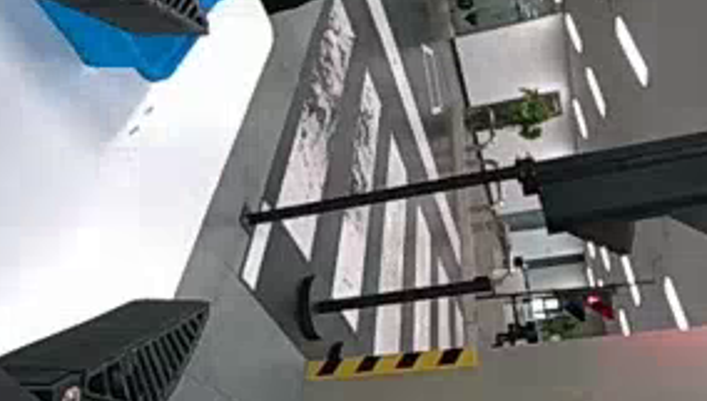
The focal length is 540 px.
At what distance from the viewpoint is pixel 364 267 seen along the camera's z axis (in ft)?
11.888

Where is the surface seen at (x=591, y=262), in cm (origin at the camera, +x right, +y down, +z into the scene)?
(337.8, 88.5, 749.3)

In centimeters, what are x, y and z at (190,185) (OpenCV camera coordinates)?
(-18.7, -1.8, 64.2)

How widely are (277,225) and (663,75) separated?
376.4cm

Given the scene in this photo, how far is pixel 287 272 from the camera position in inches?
100.43

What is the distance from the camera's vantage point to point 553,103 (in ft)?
22.272

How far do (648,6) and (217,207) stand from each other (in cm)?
422.9

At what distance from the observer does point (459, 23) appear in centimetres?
698.3

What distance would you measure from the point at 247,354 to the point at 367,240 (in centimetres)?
177.6

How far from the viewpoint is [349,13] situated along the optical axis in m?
4.299

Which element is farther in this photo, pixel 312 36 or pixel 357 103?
pixel 357 103

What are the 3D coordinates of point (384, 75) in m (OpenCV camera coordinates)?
(0.298, -1.179, 5.036)

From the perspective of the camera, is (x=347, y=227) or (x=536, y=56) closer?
(x=347, y=227)

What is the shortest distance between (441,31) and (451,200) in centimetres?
231.4

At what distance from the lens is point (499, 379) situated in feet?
7.135

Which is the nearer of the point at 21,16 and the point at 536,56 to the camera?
the point at 21,16

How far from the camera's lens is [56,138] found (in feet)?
1.539

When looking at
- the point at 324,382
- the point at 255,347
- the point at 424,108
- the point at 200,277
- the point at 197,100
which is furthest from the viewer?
the point at 424,108

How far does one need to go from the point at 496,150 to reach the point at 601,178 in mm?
5549

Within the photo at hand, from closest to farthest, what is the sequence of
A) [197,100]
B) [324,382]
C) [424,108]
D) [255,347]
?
[197,100] < [255,347] < [324,382] < [424,108]

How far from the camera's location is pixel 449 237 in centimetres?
704.7

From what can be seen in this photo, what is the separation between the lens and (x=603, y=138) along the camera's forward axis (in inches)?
246.09

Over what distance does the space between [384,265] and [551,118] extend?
12.974 ft
